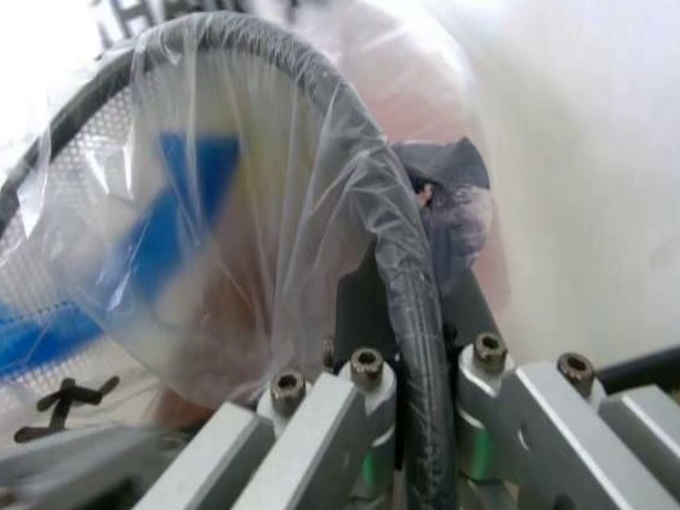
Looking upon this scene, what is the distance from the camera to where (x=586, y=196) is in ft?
1.189

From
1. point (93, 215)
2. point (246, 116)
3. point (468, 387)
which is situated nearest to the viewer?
point (468, 387)

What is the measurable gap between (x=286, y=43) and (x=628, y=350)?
47.8 centimetres

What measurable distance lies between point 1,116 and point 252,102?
356 mm

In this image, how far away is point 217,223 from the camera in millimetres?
172

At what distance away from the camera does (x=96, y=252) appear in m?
0.178

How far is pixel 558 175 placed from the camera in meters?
0.356

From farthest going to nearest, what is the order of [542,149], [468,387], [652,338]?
[652,338] → [542,149] → [468,387]

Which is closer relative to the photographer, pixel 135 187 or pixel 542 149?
pixel 135 187

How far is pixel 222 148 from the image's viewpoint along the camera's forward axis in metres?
0.156

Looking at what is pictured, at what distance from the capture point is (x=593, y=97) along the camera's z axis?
0.329m

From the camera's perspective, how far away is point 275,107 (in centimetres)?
13.7

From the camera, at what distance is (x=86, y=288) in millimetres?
183

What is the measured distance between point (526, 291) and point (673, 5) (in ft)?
0.710

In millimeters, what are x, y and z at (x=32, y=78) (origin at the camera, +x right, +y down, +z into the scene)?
(-267, -115, 347)

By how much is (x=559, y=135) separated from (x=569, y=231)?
0.256ft

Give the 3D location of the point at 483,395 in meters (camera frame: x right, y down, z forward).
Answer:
(0.032, 0.024, 0.087)

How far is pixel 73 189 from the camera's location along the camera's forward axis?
171mm

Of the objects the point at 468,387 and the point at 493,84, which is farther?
the point at 493,84

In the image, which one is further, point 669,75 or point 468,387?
point 669,75

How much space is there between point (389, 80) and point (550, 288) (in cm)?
25.2

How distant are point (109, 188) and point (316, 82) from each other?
0.108 metres

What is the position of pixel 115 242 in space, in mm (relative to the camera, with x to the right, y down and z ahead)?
(-100, -4, 177)
